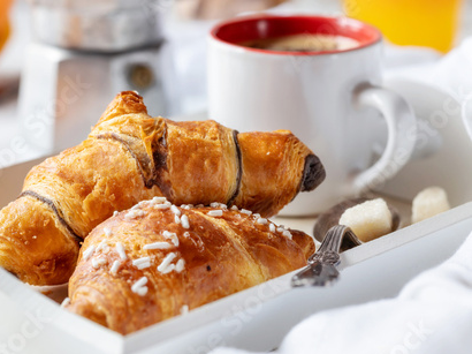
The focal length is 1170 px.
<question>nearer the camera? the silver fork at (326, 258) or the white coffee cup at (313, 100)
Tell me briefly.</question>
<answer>the silver fork</answer>
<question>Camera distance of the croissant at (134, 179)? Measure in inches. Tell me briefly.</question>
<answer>18.3 inches.</answer>
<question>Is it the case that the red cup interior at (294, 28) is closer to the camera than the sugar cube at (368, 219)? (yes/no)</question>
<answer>No</answer>
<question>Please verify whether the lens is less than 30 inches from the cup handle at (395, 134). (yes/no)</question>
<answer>Yes</answer>
